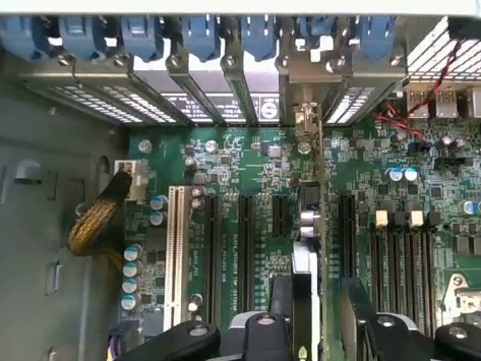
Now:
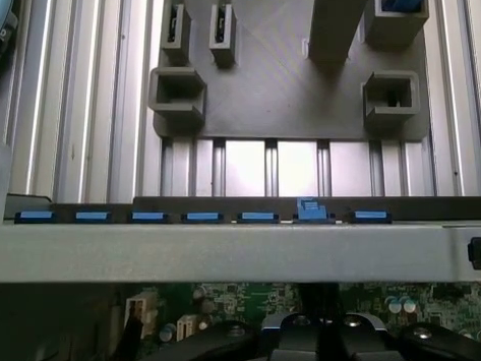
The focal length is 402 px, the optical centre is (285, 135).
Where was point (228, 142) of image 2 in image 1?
hidden
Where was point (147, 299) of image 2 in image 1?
[137, 164]
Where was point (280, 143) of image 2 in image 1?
hidden
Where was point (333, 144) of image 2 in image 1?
hidden
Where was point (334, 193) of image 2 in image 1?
hidden
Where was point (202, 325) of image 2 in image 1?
[195, 192]
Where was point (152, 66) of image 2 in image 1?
out of view
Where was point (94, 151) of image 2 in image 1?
hidden
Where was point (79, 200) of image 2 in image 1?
hidden
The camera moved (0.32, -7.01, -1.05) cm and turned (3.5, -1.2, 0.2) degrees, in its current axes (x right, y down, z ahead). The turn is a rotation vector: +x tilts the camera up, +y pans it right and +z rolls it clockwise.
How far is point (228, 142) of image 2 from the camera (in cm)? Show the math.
Match in image 1: hidden, so can't triangulate
Estimated depth ≈ 30.4 cm
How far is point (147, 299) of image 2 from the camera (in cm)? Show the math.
Match in image 1: (137, 164)
Lens distortion: small
Corrected for the turn = (137, 164) rotated by (-3.5, 1.2, -0.2) degrees = (146, 189)
Disparity in y = 189 - 299 = -110 px
Pixels from centre = 189 - 135 = 54 px
Depth = (focal length * move down - pixels from centre * move ahead) / disparity = (402 * (-7.01) - 54 * (-1.05)) / (-110) = (-2818.02 - (-56.7)) / (-110) = -2761.32 / (-110) = 25.1 cm
